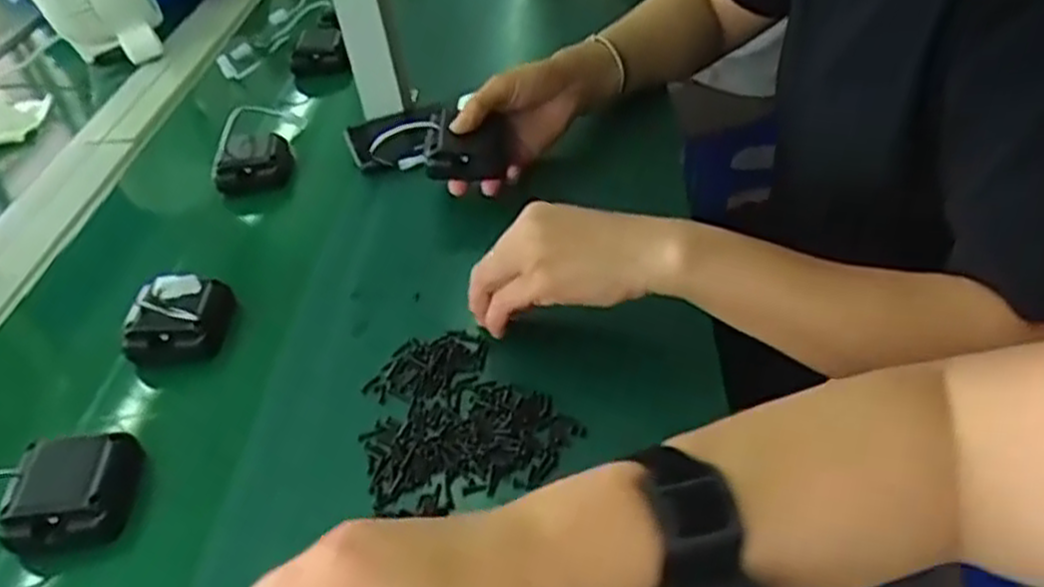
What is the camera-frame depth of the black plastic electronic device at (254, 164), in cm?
75.3
